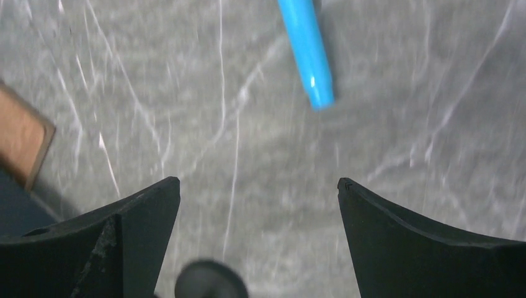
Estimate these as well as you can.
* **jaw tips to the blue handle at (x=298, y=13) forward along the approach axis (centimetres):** 19.2
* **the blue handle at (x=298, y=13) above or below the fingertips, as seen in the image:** above
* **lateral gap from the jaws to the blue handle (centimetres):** right: 3.6
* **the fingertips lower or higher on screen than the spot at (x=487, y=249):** higher
